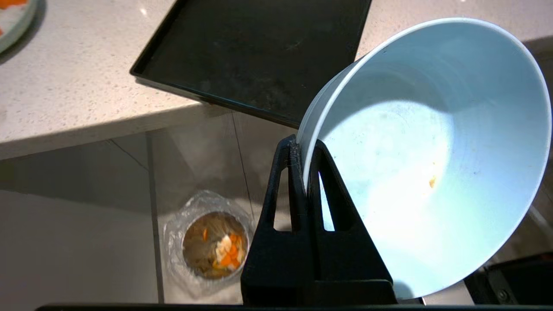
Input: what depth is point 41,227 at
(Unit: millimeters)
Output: About 490 mm
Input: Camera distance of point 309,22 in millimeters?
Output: About 372 mm
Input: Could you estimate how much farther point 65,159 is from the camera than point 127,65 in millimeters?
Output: About 238 mm
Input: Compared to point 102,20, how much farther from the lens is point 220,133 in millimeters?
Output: About 833 mm
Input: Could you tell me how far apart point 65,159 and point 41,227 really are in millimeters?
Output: About 155 mm
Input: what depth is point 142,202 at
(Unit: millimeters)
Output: About 921 mm
